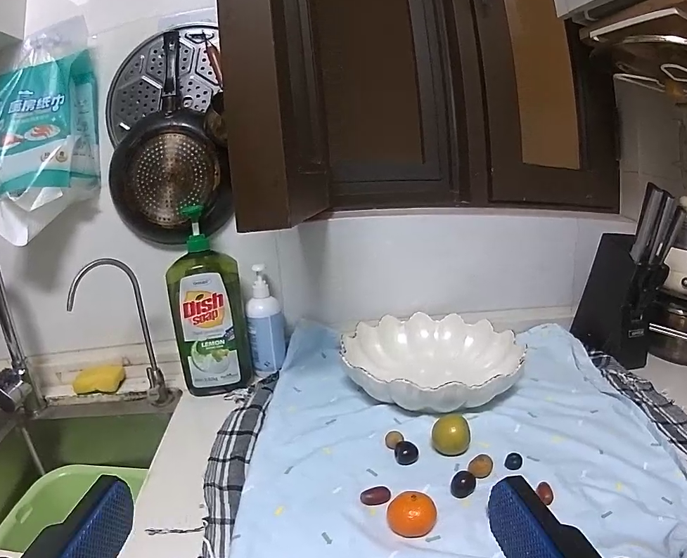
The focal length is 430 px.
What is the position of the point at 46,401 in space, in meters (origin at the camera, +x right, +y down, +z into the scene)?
(-0.568, 0.213, 0.659)

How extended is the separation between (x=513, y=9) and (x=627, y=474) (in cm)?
87.9

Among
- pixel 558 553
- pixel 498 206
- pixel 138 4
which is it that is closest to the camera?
pixel 558 553

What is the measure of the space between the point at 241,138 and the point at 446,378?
466 mm

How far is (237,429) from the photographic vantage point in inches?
21.17

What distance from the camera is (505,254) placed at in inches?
30.85

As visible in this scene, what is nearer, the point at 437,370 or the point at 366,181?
the point at 437,370

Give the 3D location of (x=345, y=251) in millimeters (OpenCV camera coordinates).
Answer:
(4, -48, 746)

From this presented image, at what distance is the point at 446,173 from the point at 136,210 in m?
0.61

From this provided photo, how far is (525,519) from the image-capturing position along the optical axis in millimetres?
85

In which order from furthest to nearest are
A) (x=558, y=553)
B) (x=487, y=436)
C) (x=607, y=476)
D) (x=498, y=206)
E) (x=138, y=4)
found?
(x=498, y=206)
(x=138, y=4)
(x=487, y=436)
(x=607, y=476)
(x=558, y=553)

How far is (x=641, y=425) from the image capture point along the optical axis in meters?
0.46

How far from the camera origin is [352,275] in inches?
29.86

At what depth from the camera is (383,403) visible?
59.3 cm

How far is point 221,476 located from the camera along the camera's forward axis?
44.4cm

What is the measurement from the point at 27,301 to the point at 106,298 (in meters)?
0.18

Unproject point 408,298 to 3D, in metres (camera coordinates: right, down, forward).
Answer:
(0.119, 0.034, 0.781)

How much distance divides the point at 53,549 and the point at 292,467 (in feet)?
1.39

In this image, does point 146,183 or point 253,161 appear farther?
point 146,183

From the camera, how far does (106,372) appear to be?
0.70m

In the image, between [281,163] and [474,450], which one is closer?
[281,163]

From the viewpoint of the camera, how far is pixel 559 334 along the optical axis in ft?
2.44

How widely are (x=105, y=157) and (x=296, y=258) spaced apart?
38.5 centimetres
